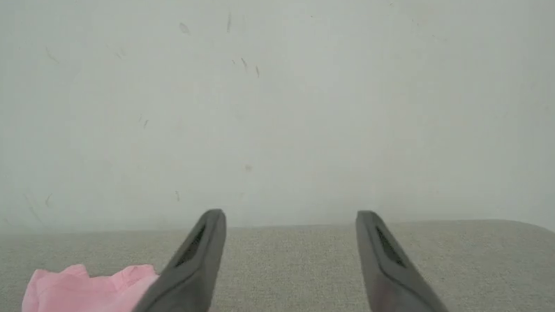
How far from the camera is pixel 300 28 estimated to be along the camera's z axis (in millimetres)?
496

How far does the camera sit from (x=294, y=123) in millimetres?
545

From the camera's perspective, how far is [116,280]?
33.4cm

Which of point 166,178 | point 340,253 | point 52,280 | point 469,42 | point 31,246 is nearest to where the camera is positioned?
point 52,280

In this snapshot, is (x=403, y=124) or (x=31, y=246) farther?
(x=403, y=124)

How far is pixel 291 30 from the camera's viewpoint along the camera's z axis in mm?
497

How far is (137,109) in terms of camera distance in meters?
0.545

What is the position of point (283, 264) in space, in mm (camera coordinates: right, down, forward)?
(7, 120, 375)

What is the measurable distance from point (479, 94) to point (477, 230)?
0.212 meters

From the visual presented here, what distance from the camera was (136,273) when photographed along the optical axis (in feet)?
1.112

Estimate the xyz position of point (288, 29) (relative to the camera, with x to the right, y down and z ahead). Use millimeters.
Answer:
(16, -178, 498)

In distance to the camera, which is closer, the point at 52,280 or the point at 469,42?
the point at 52,280

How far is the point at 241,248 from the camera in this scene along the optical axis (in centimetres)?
41.3

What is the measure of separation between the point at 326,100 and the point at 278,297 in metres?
0.311

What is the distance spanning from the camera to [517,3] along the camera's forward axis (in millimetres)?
474

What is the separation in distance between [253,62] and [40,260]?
0.373 m

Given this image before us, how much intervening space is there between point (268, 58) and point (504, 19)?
0.341m

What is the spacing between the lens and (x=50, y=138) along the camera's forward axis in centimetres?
56.7

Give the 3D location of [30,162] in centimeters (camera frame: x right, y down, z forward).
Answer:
(-41.1, 1.1, 58.4)

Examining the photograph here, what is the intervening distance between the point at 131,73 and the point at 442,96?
46.8 centimetres

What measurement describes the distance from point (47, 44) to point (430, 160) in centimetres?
60.9

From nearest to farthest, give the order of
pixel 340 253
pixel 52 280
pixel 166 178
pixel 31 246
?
1. pixel 52 280
2. pixel 340 253
3. pixel 31 246
4. pixel 166 178

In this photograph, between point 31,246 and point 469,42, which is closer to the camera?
point 31,246
